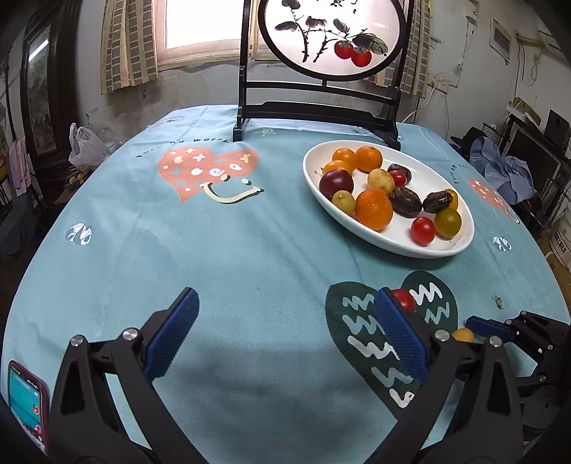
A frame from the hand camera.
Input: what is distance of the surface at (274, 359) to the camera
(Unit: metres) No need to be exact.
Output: The depth of the surface at (274, 359) is 0.14 m.
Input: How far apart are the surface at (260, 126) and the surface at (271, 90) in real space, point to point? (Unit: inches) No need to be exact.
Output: The real-world distance between the surface at (260, 126) and the surface at (271, 90) is approximately 25 in.
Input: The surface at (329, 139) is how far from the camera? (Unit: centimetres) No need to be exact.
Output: Along the camera's viewing axis, the surface at (329, 139) is 41 cm out.
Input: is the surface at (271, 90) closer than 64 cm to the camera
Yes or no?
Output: No.
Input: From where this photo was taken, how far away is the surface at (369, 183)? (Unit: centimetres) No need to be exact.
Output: From where the picture was taken, the surface at (369, 183) is about 27 cm away.
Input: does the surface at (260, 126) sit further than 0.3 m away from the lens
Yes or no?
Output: Yes.
